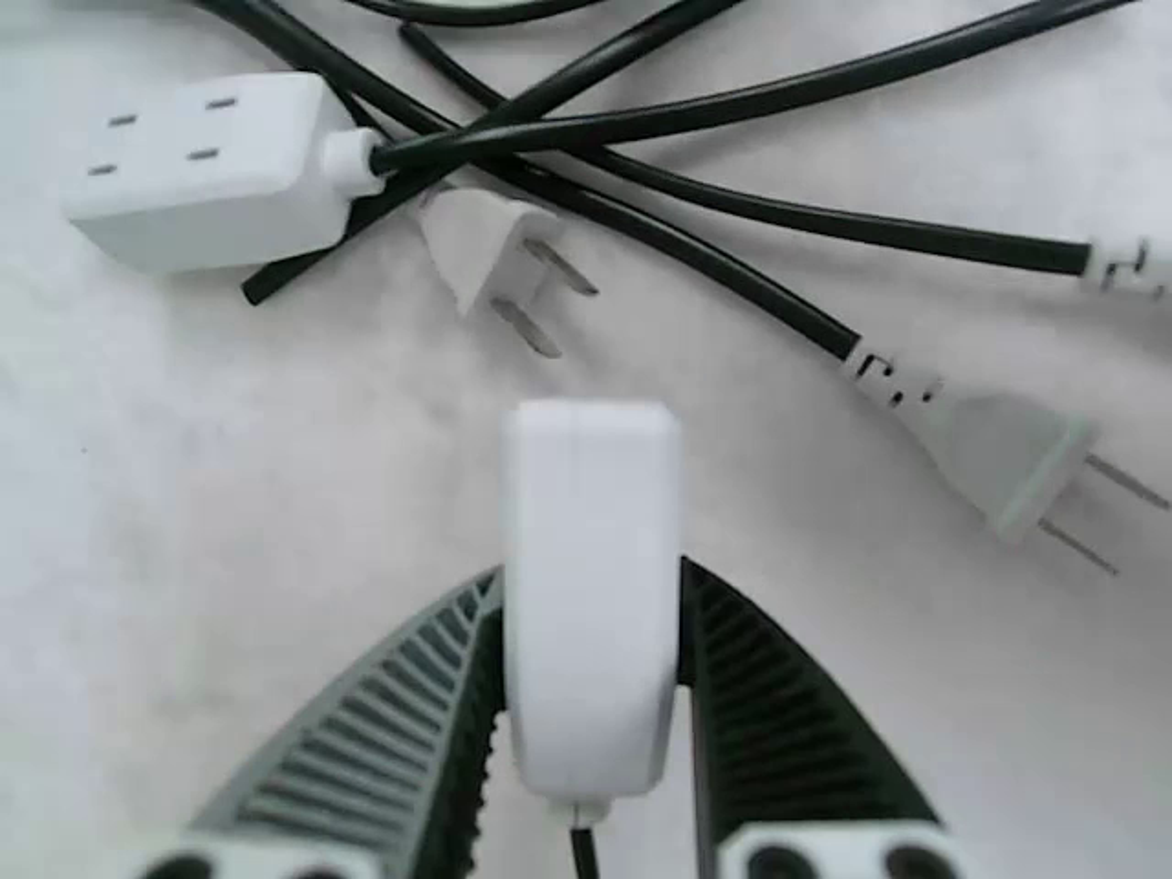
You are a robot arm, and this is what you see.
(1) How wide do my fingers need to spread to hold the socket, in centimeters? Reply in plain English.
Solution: The real width of the socket is roughly 3.5 centimetres.
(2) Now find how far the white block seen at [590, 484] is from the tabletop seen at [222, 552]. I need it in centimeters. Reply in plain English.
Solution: Between the tabletop and the white block, the distance is 11.3 centimetres.
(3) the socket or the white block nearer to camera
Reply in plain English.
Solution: Of the white block and the socket, the one nearer the lens is the white block.
